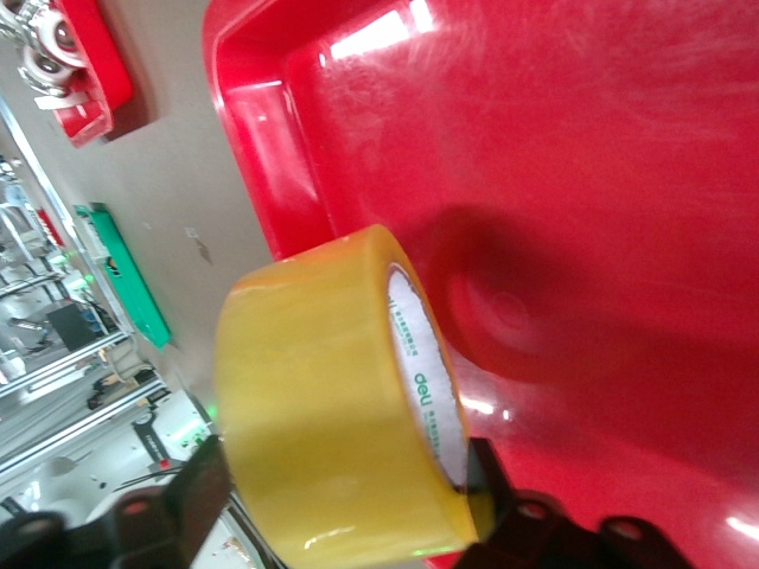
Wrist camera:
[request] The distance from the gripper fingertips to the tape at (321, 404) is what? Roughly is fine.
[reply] ~0.06 m
